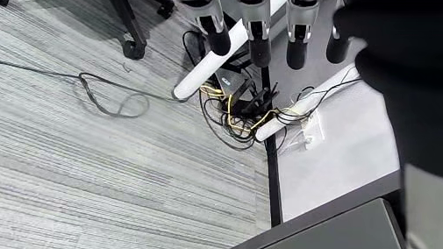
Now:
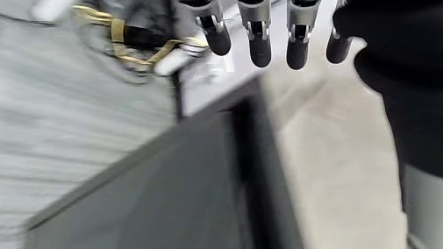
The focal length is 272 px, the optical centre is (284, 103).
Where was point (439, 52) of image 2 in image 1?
on the gripper
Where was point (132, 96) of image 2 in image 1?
[236, 160]
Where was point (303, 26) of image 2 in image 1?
on the gripper
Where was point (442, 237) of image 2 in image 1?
on the gripper
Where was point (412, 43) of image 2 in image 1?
on the gripper
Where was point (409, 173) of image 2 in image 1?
on the gripper
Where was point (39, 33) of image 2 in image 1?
[175, 108]
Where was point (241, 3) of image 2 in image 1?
on the gripper
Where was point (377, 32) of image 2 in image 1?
on the gripper
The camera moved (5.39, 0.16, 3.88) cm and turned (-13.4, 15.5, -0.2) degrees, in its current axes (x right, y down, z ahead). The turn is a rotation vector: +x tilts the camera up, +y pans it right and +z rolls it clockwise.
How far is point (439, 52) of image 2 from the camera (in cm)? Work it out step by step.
Same point in image 1: it moves with the camera, so can't triangulate
Depth by eye ≈ 5.4 cm
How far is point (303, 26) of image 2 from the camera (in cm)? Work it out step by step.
Same point in image 1: it moves with the camera, so can't triangulate
Depth by eye ≈ 14.1 cm
